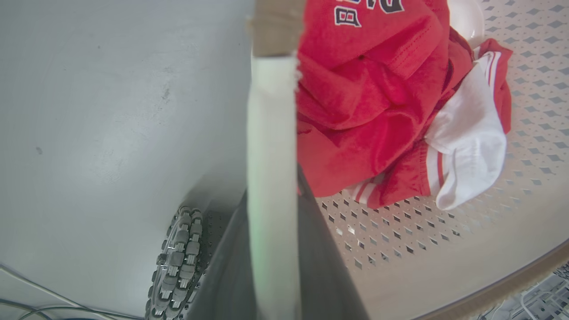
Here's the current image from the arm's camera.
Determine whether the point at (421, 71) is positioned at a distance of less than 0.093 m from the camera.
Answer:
no
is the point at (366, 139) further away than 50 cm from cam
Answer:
no
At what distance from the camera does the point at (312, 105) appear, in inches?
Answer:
Close to 6.9 in.
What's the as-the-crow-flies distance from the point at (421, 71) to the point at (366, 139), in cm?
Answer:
About 7.1 cm apart.
